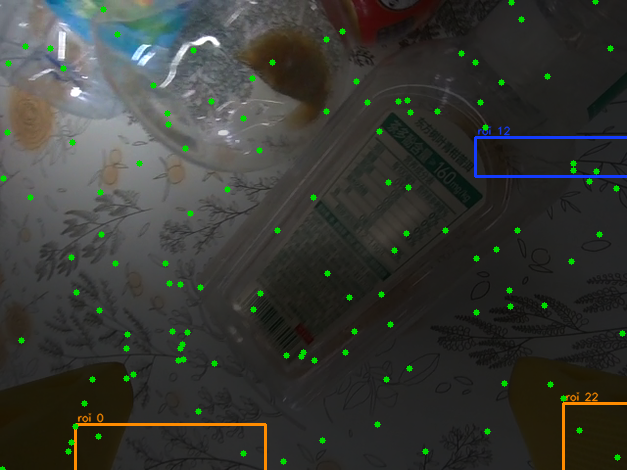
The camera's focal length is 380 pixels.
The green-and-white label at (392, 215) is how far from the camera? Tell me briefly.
Approximately 0.094 meters.
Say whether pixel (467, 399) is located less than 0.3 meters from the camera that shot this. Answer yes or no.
Yes.
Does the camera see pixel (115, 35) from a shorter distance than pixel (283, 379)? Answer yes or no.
No.
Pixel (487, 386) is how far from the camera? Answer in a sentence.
Pixel (487, 386) sits about 0.144 meters away.
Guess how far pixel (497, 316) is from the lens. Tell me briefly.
About 0.140 meters from the camera.
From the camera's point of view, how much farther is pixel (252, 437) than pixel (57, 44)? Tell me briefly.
Estimated 0.032 meters.
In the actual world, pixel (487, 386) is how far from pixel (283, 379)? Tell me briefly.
~0.082 meters
